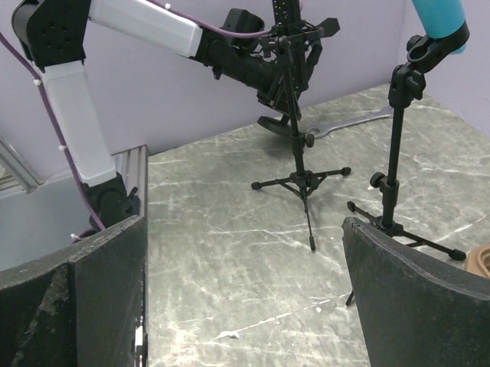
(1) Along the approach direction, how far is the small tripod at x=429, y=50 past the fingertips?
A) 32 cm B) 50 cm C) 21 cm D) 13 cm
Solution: C
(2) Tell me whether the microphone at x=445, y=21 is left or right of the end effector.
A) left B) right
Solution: B
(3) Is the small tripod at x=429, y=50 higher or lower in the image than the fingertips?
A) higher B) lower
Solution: A
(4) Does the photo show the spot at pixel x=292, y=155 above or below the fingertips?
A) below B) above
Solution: B
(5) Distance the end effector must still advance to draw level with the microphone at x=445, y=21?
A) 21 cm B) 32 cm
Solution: A
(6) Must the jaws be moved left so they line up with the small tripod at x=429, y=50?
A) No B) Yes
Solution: A
